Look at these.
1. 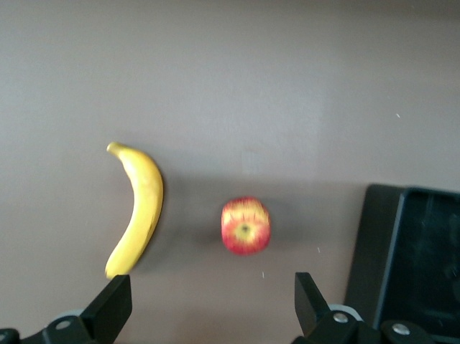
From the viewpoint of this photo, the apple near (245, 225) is 34 cm away.
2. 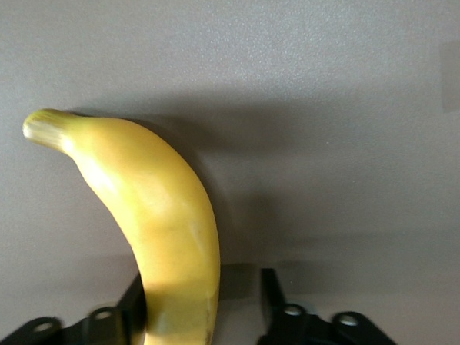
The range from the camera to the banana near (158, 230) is 12 cm.
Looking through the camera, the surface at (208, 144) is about 14 cm away.
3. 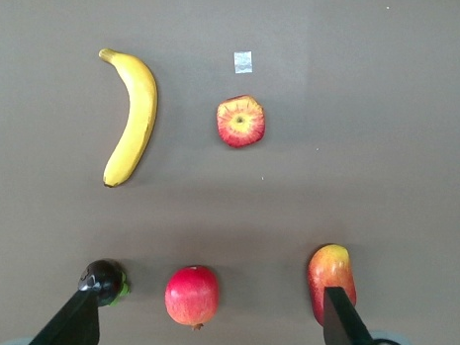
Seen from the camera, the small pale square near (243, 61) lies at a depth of 53 cm.
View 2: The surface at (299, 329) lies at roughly 10 cm from the camera.
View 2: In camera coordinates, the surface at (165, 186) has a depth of 12 cm.
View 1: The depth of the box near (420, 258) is 40 cm.
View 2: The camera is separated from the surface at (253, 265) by 16 cm.
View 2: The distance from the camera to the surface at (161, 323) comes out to 13 cm.
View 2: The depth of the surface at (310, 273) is 16 cm.
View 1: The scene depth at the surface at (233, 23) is 38 cm.
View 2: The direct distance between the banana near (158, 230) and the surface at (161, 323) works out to 4 cm.
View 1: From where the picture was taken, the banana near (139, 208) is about 37 cm away.
